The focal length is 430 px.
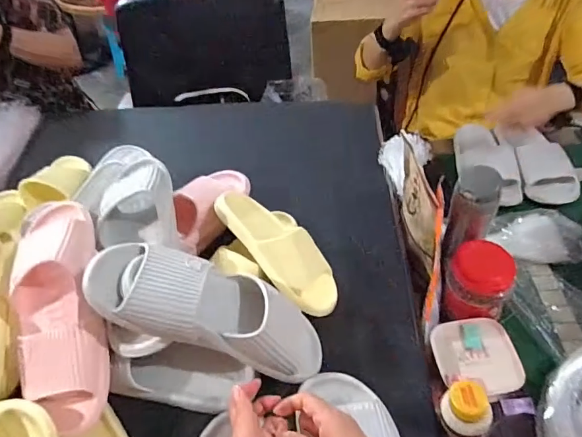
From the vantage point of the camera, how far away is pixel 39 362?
1.685 feet

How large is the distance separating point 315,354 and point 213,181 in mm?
350

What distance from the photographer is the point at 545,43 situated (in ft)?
3.274

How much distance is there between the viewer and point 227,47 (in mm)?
1237

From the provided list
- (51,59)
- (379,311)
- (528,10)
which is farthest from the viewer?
(51,59)

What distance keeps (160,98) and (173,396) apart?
98.6cm

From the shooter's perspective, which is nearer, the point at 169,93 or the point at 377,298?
the point at 377,298

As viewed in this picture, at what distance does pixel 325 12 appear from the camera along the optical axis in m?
2.121

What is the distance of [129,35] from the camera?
123.9 centimetres

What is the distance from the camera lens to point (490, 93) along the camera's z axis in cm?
104.3

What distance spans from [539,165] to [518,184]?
0.194 ft

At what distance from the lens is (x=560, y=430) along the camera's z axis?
22.71 inches

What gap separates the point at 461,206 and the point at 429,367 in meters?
0.243

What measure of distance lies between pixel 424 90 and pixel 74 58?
96.0 centimetres

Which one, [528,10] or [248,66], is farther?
[248,66]

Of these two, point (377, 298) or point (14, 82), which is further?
point (14, 82)

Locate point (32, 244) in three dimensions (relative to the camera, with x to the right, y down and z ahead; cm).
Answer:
(-34.4, 3.5, 57.3)

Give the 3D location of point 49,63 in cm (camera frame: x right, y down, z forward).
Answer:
(-65.8, -42.3, 117.5)

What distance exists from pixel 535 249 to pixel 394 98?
591 mm

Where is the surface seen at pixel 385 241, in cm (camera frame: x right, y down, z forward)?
(15.8, 3.8, 72.7)

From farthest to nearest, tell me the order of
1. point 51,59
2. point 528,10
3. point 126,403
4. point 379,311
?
point 51,59 → point 528,10 → point 379,311 → point 126,403

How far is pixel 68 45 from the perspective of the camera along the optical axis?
3.824 feet

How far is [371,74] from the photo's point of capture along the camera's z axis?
1.110 meters
